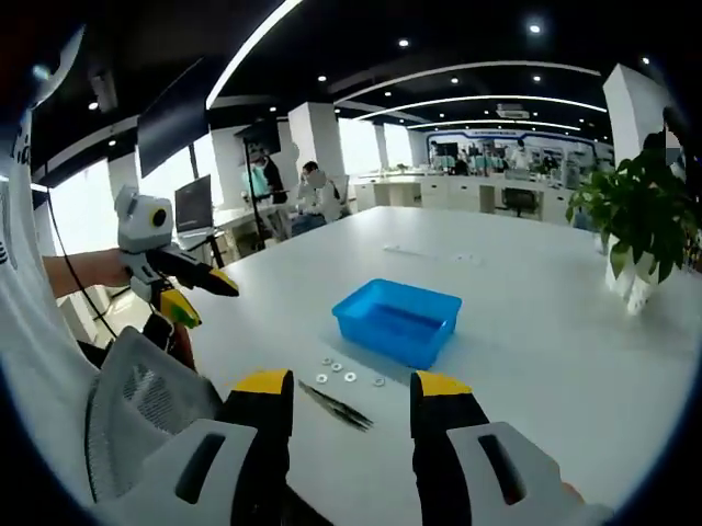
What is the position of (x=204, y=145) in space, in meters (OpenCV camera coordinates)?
(-2.654, -2.202, 3.094)

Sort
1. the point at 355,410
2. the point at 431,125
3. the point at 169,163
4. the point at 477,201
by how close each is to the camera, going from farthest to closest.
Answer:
the point at 431,125, the point at 169,163, the point at 477,201, the point at 355,410

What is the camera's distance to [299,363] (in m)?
0.330

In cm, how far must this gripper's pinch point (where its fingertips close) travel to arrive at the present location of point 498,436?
8.9

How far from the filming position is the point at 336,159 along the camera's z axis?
398.8cm

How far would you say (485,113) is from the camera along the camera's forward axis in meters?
4.137

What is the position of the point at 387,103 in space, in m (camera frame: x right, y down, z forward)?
(0.768, -3.669, 4.186)

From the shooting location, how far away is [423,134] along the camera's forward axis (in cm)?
514.4

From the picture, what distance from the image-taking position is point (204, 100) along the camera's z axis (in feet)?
7.722

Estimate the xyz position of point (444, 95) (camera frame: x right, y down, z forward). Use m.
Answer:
(1.963, -3.702, 3.679)

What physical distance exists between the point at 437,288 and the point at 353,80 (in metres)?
4.078

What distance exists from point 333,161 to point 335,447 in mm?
4366

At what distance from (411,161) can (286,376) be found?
5.978 metres

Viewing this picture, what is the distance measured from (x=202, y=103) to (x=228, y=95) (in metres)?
0.454

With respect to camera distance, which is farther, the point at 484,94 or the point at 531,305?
the point at 484,94

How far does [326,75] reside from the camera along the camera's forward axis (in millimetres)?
2711

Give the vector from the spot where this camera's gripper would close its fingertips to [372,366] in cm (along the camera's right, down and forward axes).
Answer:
(2.3, 7.6, 17.9)

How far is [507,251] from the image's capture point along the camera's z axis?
549 millimetres

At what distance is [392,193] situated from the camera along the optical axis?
331.0cm

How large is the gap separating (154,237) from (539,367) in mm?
514

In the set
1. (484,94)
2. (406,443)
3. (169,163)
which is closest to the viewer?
(406,443)

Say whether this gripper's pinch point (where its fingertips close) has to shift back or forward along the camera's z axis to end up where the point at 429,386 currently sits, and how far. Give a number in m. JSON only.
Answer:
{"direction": "back", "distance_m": 0.039}

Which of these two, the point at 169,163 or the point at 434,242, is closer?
the point at 434,242

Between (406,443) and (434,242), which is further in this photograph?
(434,242)

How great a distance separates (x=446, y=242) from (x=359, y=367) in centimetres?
51.9

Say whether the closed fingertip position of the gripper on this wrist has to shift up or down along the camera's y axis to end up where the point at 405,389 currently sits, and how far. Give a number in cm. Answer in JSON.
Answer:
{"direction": "down", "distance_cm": 9.0}

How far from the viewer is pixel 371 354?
0.327 metres
